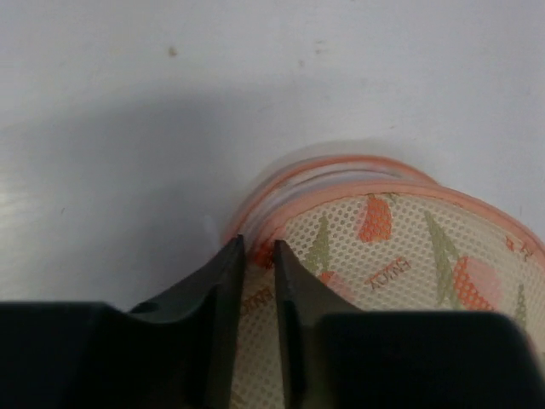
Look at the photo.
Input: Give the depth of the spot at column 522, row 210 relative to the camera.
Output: 0.316 metres
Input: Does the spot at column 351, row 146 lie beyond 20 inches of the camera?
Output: no
